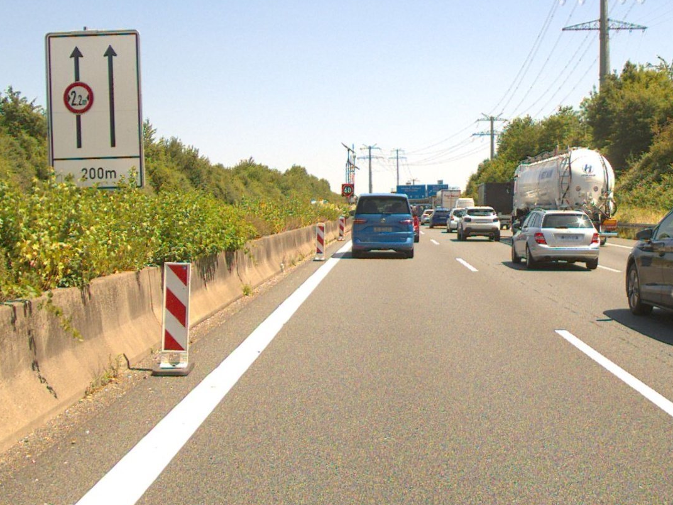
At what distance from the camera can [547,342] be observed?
11.7 m

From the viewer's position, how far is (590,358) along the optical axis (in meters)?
10.4

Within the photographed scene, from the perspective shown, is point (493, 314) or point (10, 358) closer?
point (10, 358)

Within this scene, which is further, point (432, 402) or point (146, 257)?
point (146, 257)

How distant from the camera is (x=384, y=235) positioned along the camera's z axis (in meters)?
29.8

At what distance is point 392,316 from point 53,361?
695 centimetres

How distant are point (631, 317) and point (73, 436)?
924 centimetres

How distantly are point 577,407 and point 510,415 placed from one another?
0.62m

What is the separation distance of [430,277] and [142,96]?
9818 millimetres

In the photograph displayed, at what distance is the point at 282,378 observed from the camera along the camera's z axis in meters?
9.20

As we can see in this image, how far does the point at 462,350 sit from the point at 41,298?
196 inches

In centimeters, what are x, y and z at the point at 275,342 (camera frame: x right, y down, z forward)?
(-68, 96, 1152)

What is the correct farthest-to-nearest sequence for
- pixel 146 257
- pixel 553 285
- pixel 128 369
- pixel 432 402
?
pixel 553 285, pixel 146 257, pixel 128 369, pixel 432 402

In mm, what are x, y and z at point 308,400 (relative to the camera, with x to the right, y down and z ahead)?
(-218, 1110, 8072)

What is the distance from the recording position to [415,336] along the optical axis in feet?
39.3

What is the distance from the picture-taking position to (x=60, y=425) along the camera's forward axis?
7207 mm

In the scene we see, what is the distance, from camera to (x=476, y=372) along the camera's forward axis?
9.40 metres

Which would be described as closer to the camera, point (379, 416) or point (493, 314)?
point (379, 416)

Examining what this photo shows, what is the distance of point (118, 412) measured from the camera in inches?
304

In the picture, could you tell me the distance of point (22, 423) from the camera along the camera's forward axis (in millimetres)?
6771

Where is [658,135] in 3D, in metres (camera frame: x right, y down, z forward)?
(23.26, -8.00, 71.69)

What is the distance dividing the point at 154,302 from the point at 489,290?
856cm

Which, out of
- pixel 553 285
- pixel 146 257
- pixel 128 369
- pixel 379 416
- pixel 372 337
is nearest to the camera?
pixel 379 416
